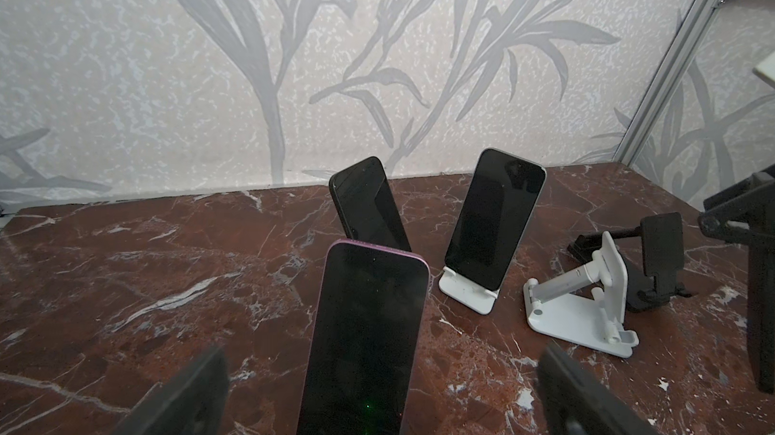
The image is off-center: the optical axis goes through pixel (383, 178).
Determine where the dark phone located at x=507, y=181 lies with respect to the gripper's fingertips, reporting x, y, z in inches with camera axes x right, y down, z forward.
(5.3, -2.0, 10.1)
